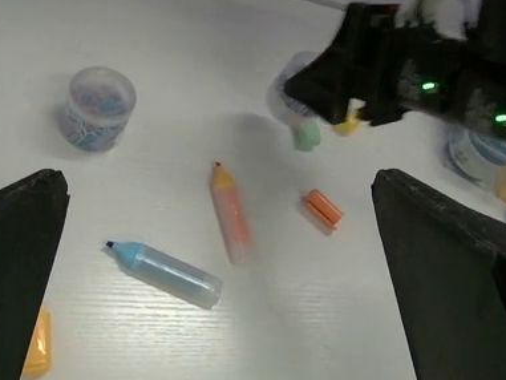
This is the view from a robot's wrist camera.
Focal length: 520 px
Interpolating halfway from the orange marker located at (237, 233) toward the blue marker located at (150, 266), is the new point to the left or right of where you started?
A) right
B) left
B
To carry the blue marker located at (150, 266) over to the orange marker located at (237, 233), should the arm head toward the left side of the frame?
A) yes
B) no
B
